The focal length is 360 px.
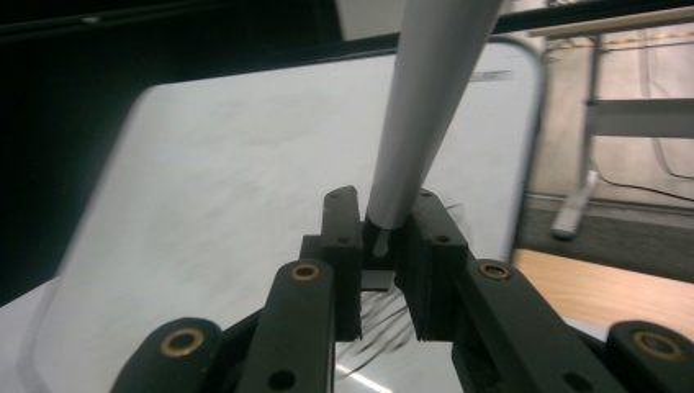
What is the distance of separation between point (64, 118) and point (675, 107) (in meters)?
1.705

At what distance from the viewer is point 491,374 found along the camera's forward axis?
0.208 feet

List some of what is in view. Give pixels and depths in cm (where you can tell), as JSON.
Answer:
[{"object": "marker", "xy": [426, 99]}, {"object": "whiteboard", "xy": [229, 182], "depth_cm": 25.0}]

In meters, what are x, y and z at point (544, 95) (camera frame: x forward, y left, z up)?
(0.155, -0.087, 0.044)

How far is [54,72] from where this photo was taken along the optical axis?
1.871 ft

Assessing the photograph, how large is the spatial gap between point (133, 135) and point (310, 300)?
383mm

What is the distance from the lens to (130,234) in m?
0.301

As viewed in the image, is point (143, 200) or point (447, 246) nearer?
point (447, 246)

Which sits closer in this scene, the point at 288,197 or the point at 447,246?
the point at 447,246

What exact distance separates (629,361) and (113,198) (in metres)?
0.393

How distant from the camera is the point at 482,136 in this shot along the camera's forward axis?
0.160m

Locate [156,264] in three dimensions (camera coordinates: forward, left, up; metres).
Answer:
(0.266, 0.143, -0.051)

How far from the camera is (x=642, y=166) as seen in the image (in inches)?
57.07

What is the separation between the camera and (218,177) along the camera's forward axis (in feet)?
0.851

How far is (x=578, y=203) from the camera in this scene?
1343mm

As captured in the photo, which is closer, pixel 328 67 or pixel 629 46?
pixel 328 67

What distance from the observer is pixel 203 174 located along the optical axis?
27.1 centimetres

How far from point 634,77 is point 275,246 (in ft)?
6.838
